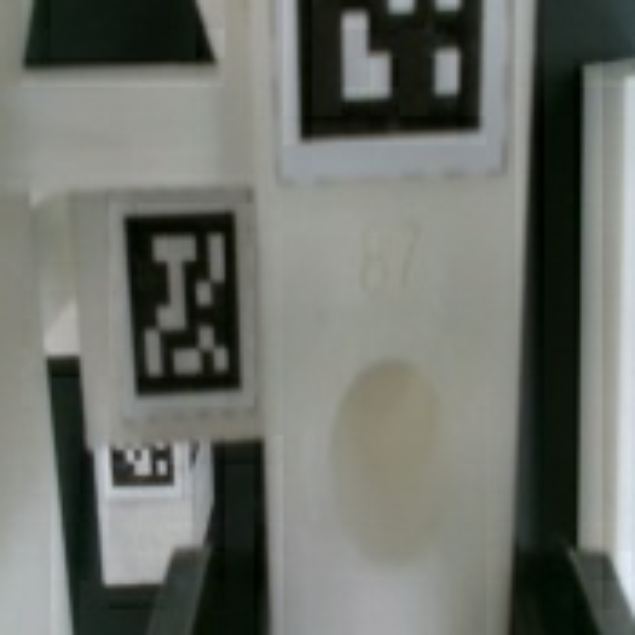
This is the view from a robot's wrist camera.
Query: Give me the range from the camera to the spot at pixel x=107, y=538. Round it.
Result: 23 centimetres
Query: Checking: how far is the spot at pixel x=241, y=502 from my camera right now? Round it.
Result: 21 centimetres
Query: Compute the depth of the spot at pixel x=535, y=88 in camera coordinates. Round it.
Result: 20 centimetres
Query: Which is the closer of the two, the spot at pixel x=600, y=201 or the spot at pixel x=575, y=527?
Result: The spot at pixel x=600, y=201
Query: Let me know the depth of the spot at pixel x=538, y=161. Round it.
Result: 21 centimetres
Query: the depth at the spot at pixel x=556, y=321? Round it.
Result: 22 centimetres
